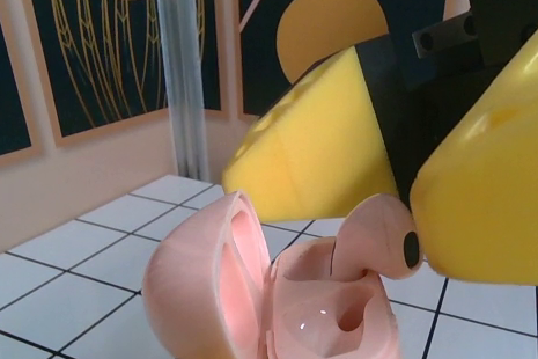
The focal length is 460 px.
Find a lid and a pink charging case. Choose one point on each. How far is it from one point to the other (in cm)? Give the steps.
Lid: at (208, 270), depth ≈ 6.7 cm
Pink charging case: at (310, 316), depth ≈ 7.7 cm
Offset across the image ≈ 1.7 cm
Depth offset = 7.7 − 6.7 = 1.0 cm
Distance = √(offset across the image² + depth offset²) = √(1.7² + 1.0²) = 2.0 cm
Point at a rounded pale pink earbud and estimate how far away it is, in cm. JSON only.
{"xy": [377, 237], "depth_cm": 8.4}
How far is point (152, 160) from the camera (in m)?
0.752
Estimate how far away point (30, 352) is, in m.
0.397
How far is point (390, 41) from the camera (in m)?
0.148
